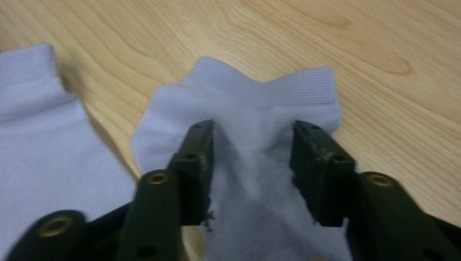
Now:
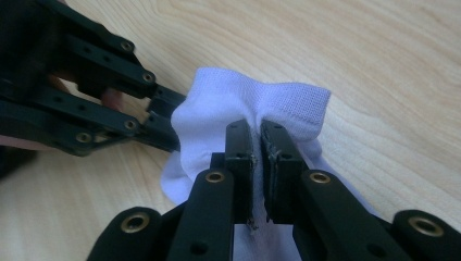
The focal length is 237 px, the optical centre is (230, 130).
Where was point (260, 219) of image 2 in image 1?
moved
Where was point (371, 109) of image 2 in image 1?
[151, 49]
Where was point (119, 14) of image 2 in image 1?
out of view
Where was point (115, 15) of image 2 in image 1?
out of view
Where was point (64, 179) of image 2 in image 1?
out of view
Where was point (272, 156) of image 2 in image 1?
on the gripper
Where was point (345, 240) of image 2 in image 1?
on the gripper
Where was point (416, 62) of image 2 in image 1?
[209, 0]
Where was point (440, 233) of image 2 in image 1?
on the gripper
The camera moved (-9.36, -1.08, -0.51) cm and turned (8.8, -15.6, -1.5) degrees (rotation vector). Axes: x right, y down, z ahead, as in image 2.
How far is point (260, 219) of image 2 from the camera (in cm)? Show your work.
In image 1: it moved, so can't triangulate
Depth ≈ 8.4 cm
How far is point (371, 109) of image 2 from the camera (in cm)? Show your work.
In image 1: (151, 49)
Lens distortion: small
Corrected for the turn = (151, 49) rotated by (-8.8, 15.6, 1.5) degrees = (221, 90)
Parallax in x = 221 - 371 = -150 px
Pixels from centre = 221 - 230 = -9 px
Depth = (focal length × move right - pixels from centre × move ahead) / parallax = (237 × (-9.36) - (-9) × (-0.51)) / (-150) = (-2218.32 - 4.59) / (-150) = -2222.91 / (-150) = 14.8 cm
